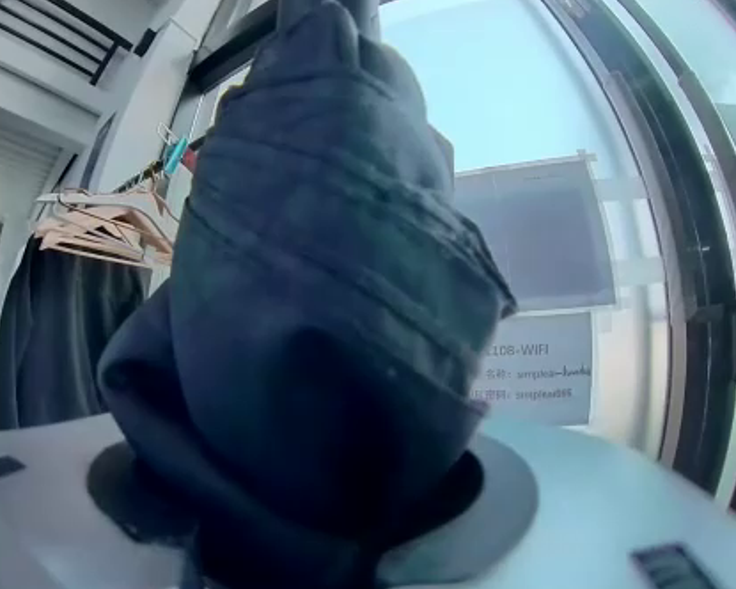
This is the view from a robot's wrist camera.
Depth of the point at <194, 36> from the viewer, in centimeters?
About 94.5 centimeters.
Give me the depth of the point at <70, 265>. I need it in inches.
About 16.8 inches.
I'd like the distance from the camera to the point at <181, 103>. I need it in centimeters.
About 96.2 centimeters.
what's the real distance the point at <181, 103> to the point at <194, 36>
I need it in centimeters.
About 57.2 centimeters.
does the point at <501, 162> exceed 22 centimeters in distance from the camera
Yes.
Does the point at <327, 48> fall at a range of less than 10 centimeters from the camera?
Yes.
